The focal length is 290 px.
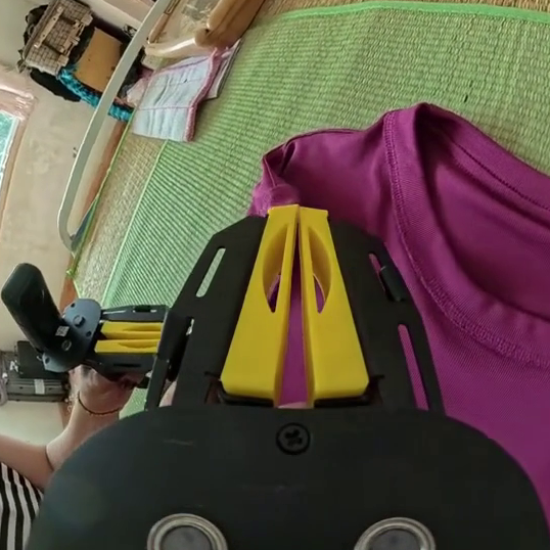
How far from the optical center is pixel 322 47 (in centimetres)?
21.7

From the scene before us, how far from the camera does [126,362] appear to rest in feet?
0.761

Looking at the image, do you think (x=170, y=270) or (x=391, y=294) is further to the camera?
(x=170, y=270)

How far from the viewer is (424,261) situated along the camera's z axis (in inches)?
6.08

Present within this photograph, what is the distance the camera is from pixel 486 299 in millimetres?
131

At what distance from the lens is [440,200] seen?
0.148 meters

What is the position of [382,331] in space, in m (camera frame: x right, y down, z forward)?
(0.028, 0.016, 0.074)

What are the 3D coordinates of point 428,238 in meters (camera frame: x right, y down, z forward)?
(0.090, -0.018, 0.152)

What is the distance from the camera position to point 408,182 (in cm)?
15.7

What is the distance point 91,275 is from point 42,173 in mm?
2128

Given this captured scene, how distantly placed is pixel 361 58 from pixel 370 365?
23.9 centimetres

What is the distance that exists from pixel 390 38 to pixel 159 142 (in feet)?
1.272

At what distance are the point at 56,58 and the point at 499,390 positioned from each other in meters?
1.976

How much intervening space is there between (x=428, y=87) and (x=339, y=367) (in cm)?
19.7

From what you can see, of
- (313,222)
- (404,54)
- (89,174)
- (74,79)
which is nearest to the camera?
(313,222)

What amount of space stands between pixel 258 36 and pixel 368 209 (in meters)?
0.294

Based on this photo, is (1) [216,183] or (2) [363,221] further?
(1) [216,183]

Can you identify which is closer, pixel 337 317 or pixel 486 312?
pixel 337 317

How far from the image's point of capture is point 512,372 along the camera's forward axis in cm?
12.1

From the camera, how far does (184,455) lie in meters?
0.049

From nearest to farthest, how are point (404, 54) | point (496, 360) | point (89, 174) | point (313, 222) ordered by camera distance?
point (313, 222)
point (496, 360)
point (404, 54)
point (89, 174)

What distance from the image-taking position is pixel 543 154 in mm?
109

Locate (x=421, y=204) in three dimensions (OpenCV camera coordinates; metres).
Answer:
(0.088, -0.039, 0.153)
